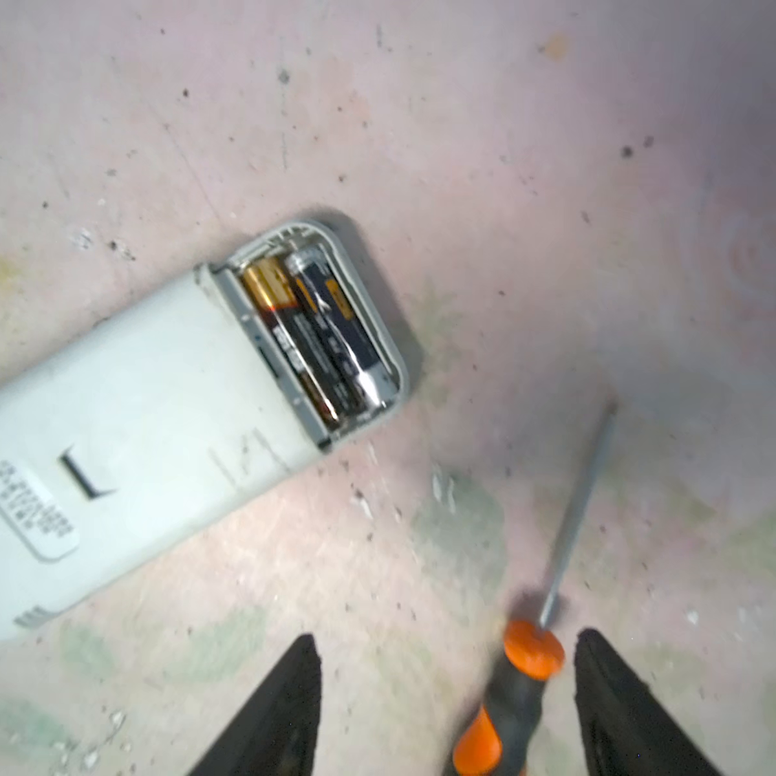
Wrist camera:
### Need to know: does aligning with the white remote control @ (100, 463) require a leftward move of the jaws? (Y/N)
Y

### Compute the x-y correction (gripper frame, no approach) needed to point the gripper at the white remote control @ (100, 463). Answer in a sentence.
In the gripper's frame, pointing the fingers straight at the white remote control @ (100, 463) calls for a shift of 0.087 m to the left and 0.024 m up.

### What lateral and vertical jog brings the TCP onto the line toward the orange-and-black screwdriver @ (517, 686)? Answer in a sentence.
Slide 0.025 m to the right and 0.050 m down.

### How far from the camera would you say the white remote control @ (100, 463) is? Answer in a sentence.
It's about 0.113 m away.

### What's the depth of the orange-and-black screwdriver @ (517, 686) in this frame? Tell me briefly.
About 0.140 m from the camera.

